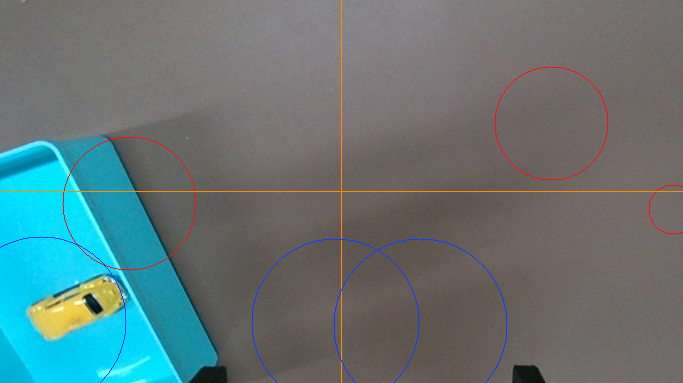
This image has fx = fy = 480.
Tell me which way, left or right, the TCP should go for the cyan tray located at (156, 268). left
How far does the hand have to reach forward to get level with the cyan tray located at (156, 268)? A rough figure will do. 0.36 m
